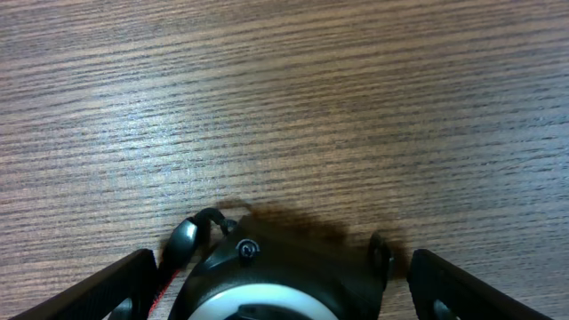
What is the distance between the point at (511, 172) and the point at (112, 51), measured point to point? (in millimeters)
148mm
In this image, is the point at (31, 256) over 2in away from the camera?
yep
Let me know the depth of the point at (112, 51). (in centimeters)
10.2cm
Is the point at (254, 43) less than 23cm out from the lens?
yep
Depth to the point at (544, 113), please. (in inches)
3.9in
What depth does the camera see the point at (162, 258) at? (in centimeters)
10.4cm
